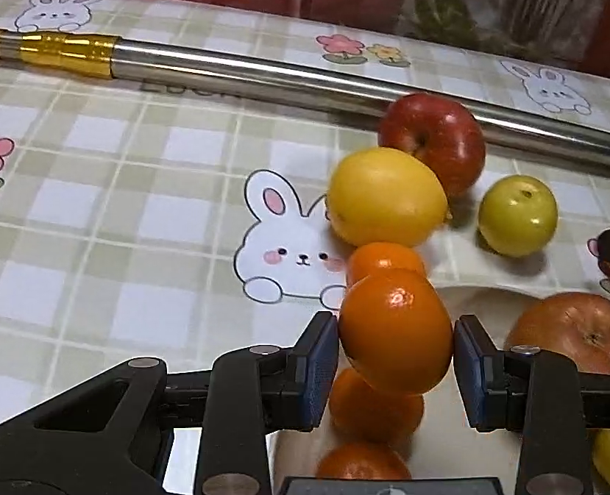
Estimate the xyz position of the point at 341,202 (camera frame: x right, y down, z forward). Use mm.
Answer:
(18, -22, 270)

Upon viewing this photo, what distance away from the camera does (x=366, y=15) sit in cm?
66.5

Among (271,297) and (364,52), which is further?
(364,52)

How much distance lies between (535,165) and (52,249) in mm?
326

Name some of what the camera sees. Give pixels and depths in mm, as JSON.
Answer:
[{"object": "reddish apple", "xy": [573, 332], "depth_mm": 202}, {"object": "pale bowl", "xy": [481, 298], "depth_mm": 254}, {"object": "red apple", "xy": [433, 140], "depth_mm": 295}, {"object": "checked tablecloth", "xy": [36, 257], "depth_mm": 257}, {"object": "steel pole", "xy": [330, 84], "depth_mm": 357}, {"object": "yellow lemon", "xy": [385, 196], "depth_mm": 263}]

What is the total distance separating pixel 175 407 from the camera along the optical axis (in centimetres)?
10.1

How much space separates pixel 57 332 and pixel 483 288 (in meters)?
0.201

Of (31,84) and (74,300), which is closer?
(74,300)

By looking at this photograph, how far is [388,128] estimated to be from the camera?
309 mm

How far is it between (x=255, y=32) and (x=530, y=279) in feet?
0.987

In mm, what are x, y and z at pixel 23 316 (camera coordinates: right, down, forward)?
(-134, 35, 235)

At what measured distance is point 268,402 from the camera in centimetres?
10.6

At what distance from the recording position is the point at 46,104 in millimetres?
334

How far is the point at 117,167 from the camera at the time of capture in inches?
12.12

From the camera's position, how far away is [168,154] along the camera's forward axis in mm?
321

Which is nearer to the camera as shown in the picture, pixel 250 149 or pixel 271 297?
pixel 271 297

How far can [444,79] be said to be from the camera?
43.9 centimetres

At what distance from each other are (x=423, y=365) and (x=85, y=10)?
43.8cm
